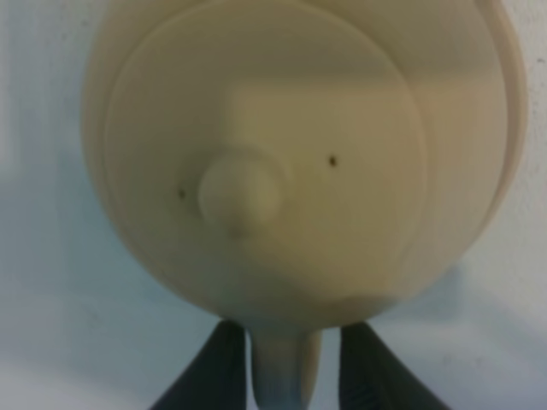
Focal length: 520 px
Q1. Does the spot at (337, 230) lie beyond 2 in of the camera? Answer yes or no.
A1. Yes.

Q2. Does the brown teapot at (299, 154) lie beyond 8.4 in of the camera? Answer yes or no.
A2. No.

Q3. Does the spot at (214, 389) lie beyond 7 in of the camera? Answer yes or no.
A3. No.

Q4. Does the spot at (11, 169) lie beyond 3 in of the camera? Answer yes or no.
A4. Yes.

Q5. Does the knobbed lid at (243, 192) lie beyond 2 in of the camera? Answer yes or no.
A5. Yes.

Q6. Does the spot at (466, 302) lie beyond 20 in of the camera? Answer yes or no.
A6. No.

